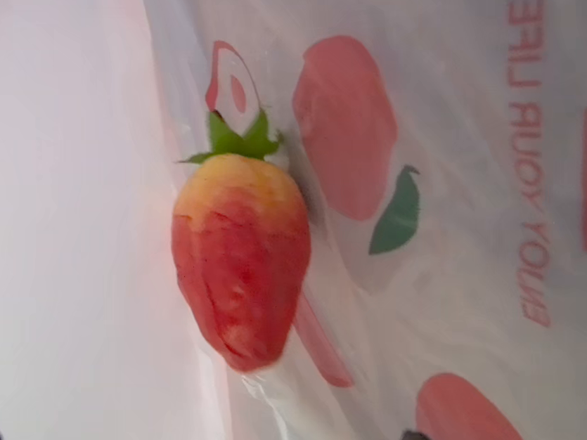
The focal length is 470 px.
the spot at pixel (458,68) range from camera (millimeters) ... 106
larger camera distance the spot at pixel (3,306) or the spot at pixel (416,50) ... spot at pixel (3,306)
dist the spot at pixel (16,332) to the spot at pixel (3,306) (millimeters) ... 23
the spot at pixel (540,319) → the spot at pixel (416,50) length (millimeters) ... 61
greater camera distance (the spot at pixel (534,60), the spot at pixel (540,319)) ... spot at pixel (540,319)
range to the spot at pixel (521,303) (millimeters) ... 119
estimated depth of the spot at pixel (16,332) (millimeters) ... 343
